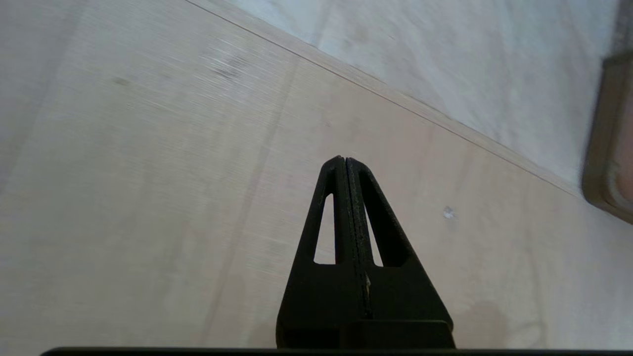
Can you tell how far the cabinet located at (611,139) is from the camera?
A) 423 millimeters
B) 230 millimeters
A
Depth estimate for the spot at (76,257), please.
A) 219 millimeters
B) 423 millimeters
A
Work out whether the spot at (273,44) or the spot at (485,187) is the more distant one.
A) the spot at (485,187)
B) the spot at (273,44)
A
